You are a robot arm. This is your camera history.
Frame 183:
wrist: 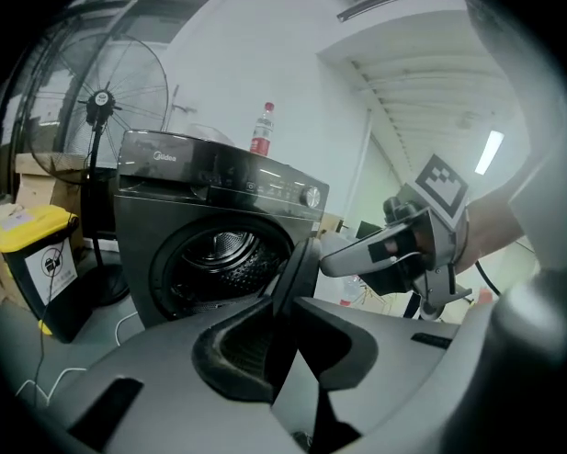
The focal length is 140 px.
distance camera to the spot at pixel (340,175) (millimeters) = 1591
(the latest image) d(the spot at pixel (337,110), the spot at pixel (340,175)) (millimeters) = 777
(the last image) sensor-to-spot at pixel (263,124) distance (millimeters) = 399
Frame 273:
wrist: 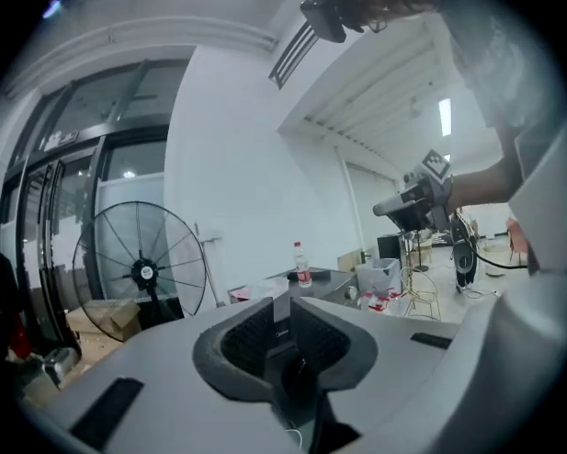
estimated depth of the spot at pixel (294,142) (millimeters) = 1596
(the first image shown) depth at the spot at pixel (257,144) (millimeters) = 413
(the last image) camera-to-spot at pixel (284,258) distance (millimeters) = 1297
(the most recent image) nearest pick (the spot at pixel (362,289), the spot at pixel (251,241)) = spot at pixel (251,241)
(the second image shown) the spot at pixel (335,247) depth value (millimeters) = 1688
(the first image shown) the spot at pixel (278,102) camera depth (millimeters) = 915
